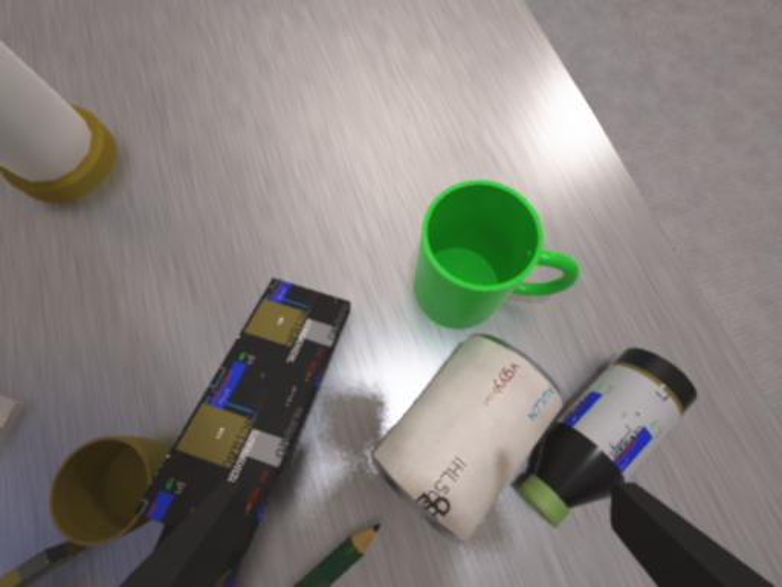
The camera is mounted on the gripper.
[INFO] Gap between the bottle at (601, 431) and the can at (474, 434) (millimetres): 7 millimeters
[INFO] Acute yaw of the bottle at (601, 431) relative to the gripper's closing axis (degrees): 42°
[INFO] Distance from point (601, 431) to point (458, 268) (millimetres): 153 millimeters
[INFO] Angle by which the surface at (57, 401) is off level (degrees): 0°
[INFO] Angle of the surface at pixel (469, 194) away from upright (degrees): 0°
